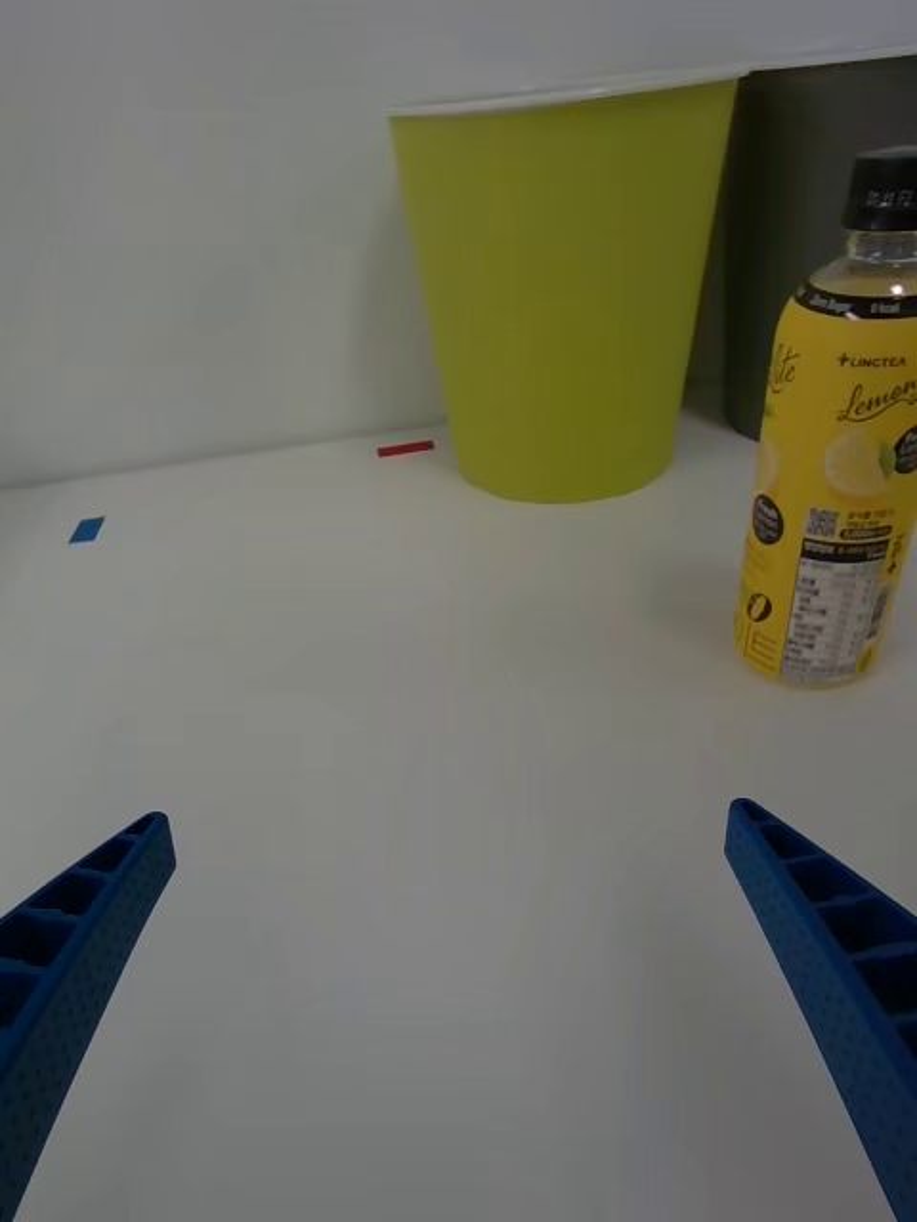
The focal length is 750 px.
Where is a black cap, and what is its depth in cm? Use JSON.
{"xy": [879, 188], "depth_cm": 23.9}
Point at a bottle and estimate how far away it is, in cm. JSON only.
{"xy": [835, 482], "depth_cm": 27.8}
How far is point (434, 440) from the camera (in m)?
0.61
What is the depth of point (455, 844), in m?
0.28
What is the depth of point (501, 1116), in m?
0.20
